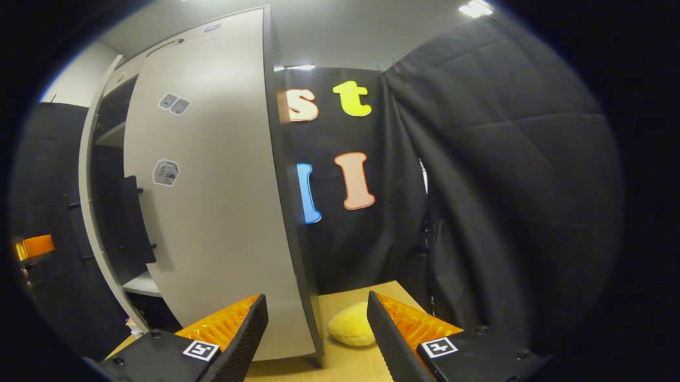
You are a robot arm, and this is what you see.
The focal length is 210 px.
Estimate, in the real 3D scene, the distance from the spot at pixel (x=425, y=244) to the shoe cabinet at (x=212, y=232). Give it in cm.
Just about 93.7 cm.
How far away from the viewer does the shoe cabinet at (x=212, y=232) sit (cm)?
It's roughly 24.5 cm from the lens.
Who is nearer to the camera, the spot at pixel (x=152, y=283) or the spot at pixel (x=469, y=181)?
Going with the spot at pixel (x=152, y=283).
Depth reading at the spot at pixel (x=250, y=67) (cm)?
About 25.2 cm from the camera.
